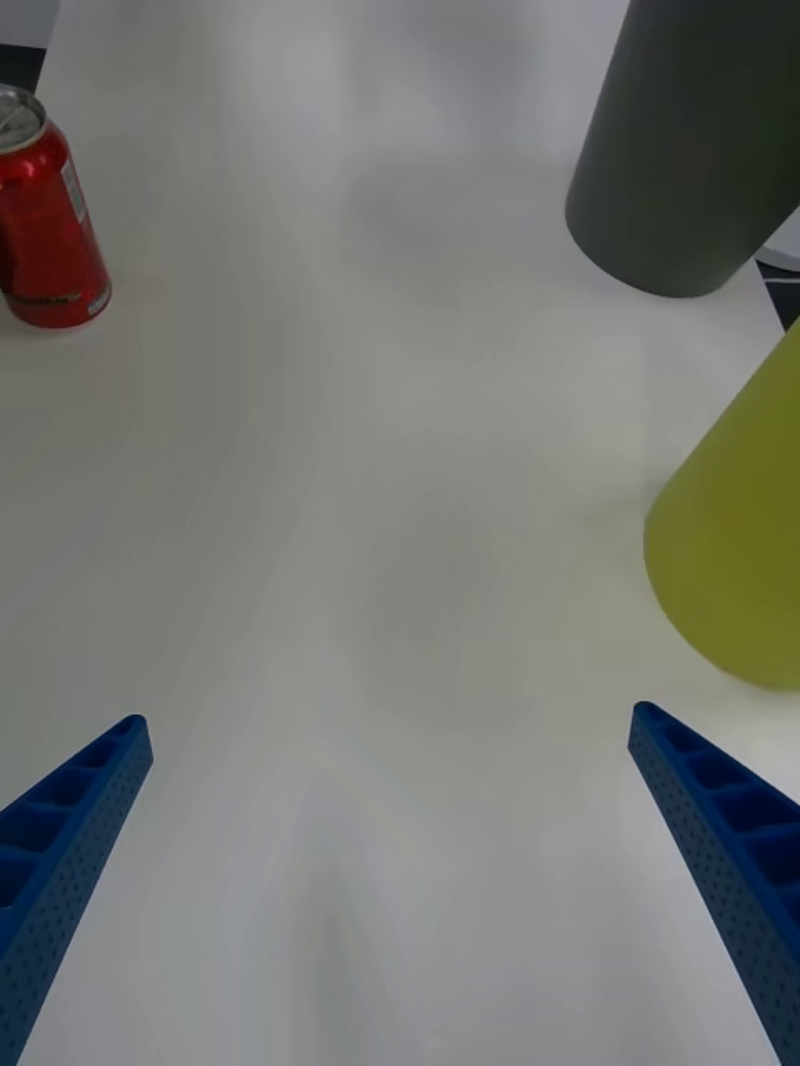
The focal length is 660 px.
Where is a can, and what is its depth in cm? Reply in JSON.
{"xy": [50, 212], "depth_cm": 35.6}
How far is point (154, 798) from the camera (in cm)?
31.7
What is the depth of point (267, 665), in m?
0.35
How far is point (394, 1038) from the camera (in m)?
0.29
